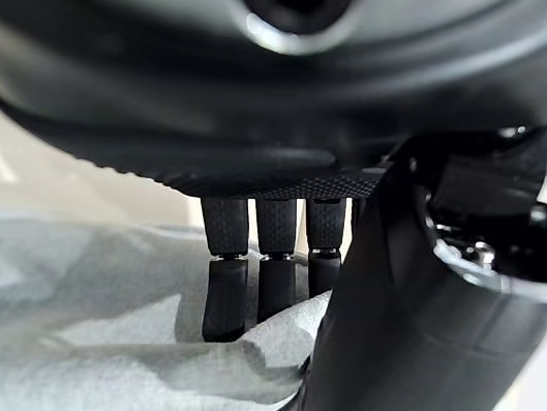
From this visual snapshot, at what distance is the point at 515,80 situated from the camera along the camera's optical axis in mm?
49

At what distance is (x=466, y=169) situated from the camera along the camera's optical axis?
6.0cm

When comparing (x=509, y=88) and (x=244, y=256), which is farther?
(x=244, y=256)

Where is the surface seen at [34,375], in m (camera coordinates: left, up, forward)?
(0.078, -0.056, 0.108)

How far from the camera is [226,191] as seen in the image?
0.308ft

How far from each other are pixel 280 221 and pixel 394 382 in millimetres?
74

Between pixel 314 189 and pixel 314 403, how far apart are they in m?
0.07

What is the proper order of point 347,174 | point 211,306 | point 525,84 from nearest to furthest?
point 525,84
point 347,174
point 211,306

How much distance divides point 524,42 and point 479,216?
3.3cm

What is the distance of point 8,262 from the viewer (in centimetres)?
13.5

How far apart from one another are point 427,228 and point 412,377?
0.03 metres

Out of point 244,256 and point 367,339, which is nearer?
point 367,339

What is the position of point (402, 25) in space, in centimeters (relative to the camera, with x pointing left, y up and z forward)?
(-2.0, 2.8, 4.9)

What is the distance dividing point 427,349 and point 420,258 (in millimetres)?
18

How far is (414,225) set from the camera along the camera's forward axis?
61 millimetres

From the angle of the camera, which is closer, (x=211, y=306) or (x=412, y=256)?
(x=412, y=256)

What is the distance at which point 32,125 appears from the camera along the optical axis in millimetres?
73

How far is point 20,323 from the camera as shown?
4.92 inches

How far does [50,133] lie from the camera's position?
0.237 feet

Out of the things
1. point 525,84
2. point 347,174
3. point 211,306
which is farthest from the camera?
point 211,306

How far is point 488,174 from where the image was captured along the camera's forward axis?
0.197 feet

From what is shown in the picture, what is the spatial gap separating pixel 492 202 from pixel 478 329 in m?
0.03

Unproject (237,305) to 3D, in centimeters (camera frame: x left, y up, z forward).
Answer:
(1.4, -4.0, 12.4)
